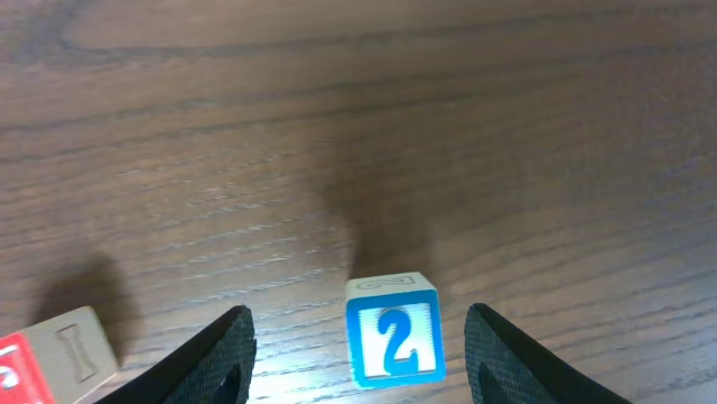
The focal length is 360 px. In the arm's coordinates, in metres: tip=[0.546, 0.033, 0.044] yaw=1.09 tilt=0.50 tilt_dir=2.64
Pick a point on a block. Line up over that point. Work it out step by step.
Block: at (397, 355)
Going straight down, the gripper lands at: (354, 319)
Offset right in the image ≈ 0.013 m
Offset up in the image ≈ -0.010 m
Image right, in the arm's axes = (cos(yaw), sin(yaw)) = (cos(1.09), sin(1.09)) = (0.462, 0.887)
Image up, in the arm's axes = (-sin(yaw), cos(yaw)) = (-0.887, 0.462)
Move = offset right · image right + offset up · image up = 0.013 · (0.462, 0.887) + (-0.010) · (-0.887, 0.462) = (0.015, 0.007) m
Target = tip + move = (0.546, 0.033) + (0.015, 0.007) = (0.561, 0.040) m
Length of the move = √(0.015² + 0.007²) = 0.017 m
Lined up before moving (within 0.02 m)? 0.017 < 0.02, so yes
